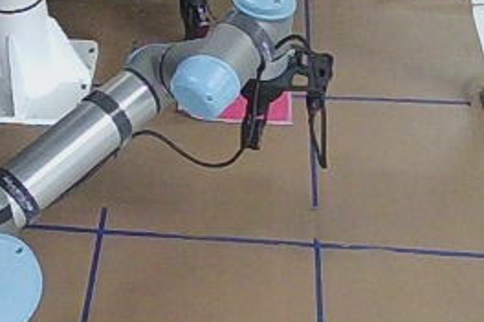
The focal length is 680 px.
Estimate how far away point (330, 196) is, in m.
1.30
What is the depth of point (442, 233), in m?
1.26
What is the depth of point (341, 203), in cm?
129.6
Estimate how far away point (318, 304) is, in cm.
116.8
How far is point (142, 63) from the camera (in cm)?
90.3
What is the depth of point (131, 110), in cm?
87.9
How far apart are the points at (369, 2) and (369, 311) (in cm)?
89.4
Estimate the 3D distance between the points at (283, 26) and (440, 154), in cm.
67.0
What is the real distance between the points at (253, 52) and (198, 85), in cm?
8.3
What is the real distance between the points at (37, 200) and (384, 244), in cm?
68.4
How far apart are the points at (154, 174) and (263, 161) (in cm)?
21.8
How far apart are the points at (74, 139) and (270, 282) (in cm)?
48.8
